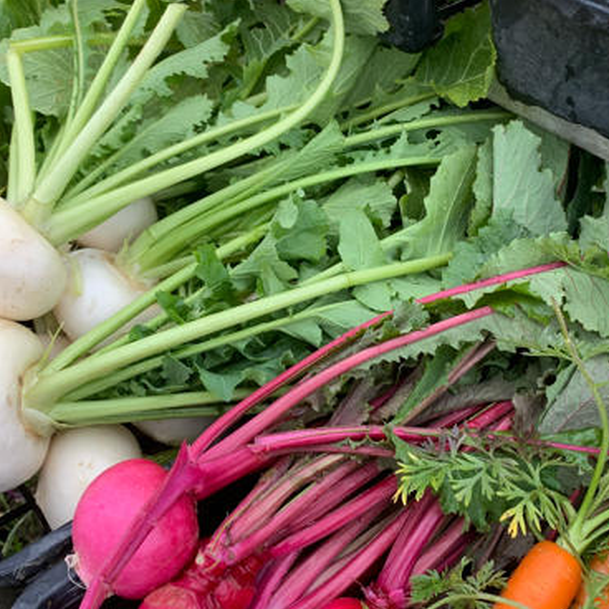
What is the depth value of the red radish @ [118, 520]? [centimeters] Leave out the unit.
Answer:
93.2
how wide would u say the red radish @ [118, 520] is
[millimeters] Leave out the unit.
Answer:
84
